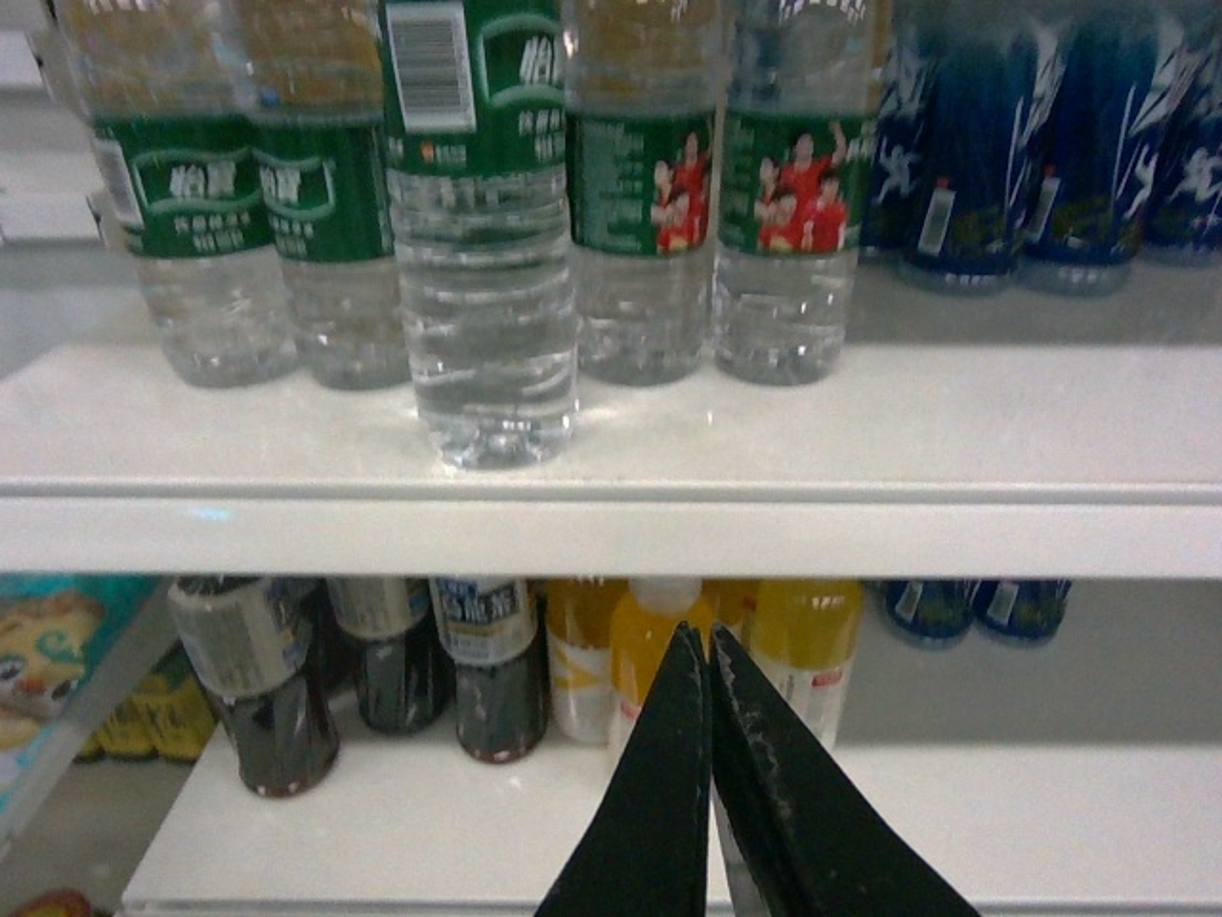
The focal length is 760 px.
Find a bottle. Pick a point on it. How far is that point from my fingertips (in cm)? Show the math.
Where the fingertips would meet: pixel (692, 648), depth ≈ 10.1 cm
Bottle: pixel (172, 134), depth ≈ 29.4 cm
Forward = object depth - fingertip depth = 29.4 - 10.1 = 19.3 cm
Right of the fingertips ≈ -18.6 cm
Down from the fingertips ≈ -15.7 cm
Total distance = √(forward² + right² + down²) = √(19.3² + (-18.6)² + (-15.7)²) = 31.1 cm
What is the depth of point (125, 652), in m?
0.541
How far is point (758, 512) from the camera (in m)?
0.286
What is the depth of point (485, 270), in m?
0.252
